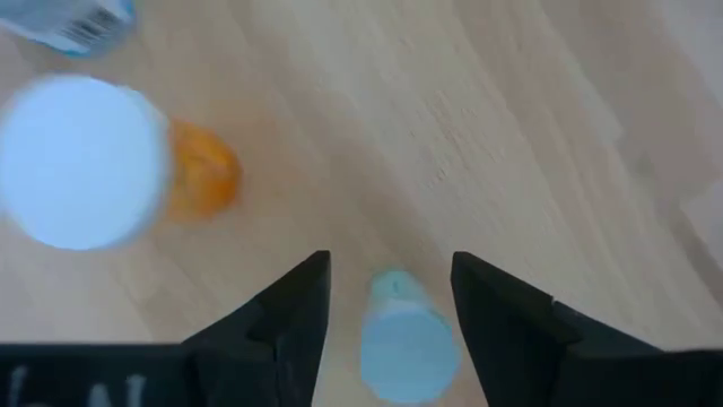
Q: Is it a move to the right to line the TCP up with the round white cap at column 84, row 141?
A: no
